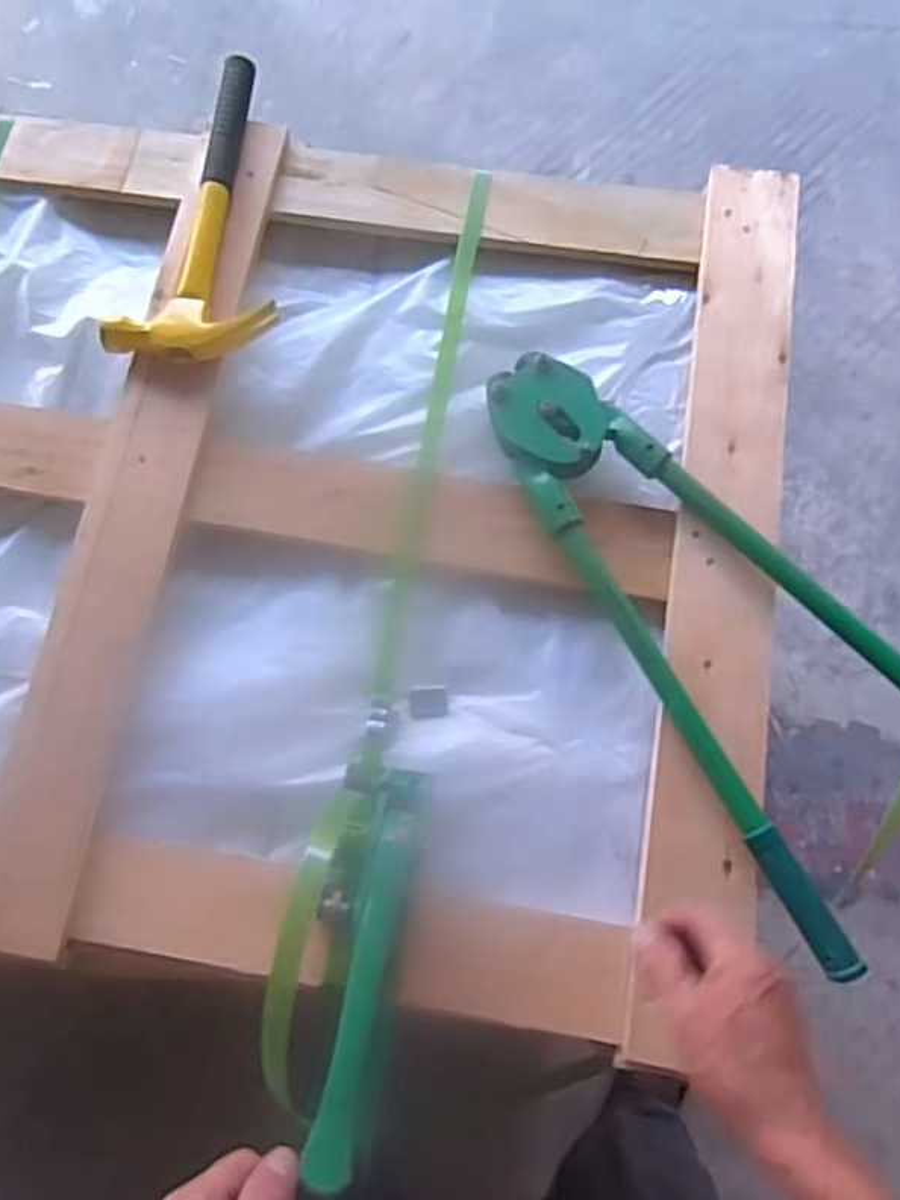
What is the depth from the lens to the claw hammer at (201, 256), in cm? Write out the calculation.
Edge pixels: (249, 57), (108, 351)
Actual span across the view ≈ 29.1 cm
Span in pixels = sqrt((249 - 108)^2 + (351 - 57)^2) = 326 px
Focal length ≈ 890 px
Distance = focal length * actual span / span in pixels = 890 * 29.1 / 326 = 79.4 cm
